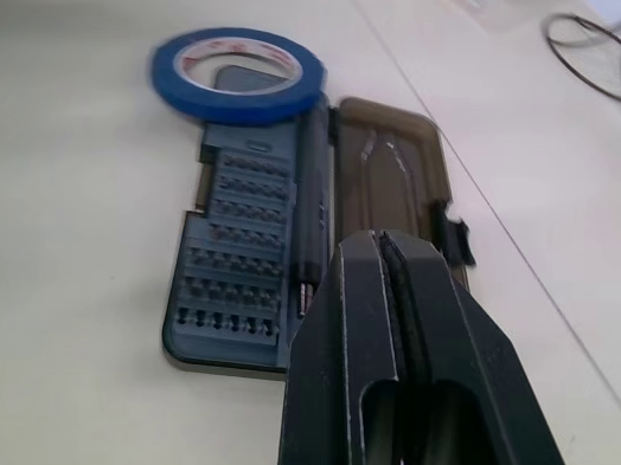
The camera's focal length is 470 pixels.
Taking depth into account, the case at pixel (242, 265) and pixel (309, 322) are 16.9 centimetres apart.
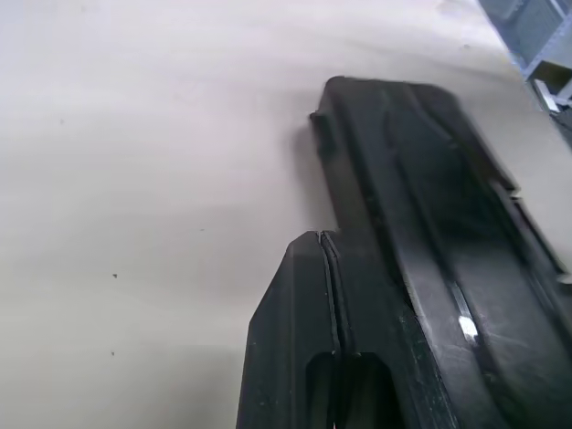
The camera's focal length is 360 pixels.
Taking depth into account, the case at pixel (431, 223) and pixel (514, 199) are 5.1 centimetres apart.
